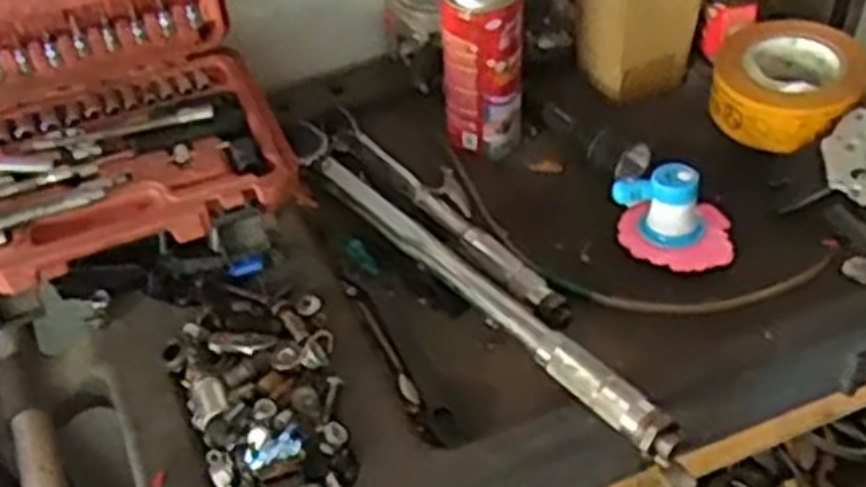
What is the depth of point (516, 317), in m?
0.732
